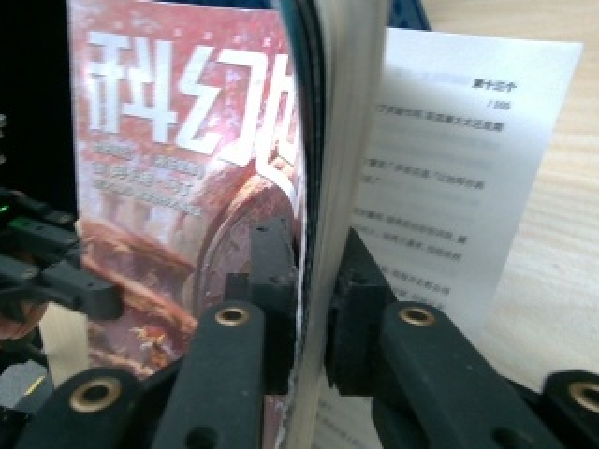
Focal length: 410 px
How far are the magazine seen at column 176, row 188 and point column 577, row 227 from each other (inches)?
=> 8 in
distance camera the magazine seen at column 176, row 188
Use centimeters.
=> 17 cm
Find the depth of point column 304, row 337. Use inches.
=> 3 in
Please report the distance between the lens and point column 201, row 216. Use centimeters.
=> 17 cm
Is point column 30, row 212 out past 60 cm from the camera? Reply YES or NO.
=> NO
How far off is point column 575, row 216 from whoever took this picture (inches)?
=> 9 in
